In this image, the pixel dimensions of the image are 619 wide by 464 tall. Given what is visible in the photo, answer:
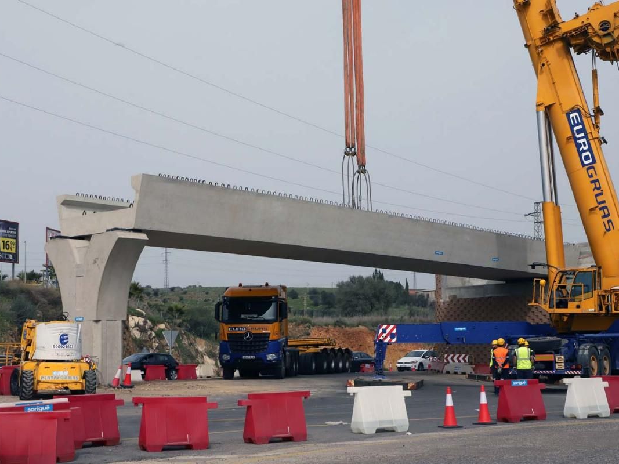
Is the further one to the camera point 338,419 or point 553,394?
point 553,394

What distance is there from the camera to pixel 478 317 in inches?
1921

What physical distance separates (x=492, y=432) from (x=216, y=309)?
2015 cm

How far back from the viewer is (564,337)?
27077mm

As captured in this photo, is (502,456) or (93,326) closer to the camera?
(502,456)

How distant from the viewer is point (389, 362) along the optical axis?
73.0m

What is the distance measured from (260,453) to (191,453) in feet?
3.40

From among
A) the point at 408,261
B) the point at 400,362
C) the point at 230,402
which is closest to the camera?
the point at 230,402

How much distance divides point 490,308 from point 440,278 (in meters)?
4.44

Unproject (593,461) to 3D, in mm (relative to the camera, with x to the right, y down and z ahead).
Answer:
(3673, 2965, 10626)

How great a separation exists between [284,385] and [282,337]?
4.31 m

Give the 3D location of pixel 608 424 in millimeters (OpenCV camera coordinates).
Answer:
(5629, 3627, 15463)

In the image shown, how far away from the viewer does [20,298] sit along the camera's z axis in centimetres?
5238

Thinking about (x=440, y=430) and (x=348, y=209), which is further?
(x=348, y=209)

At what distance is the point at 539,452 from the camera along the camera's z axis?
11.6 meters

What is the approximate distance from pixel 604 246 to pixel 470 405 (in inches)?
390

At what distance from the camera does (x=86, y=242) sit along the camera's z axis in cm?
2994

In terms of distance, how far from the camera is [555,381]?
97.1 feet

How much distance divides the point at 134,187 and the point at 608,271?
16192 mm

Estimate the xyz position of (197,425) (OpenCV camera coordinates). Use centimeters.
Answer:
(-172, 298, 1269)

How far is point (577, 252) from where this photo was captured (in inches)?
1848

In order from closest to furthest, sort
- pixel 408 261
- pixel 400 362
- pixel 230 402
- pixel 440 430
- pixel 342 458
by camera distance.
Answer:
pixel 342 458 < pixel 440 430 < pixel 230 402 < pixel 408 261 < pixel 400 362

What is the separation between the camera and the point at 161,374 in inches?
1391
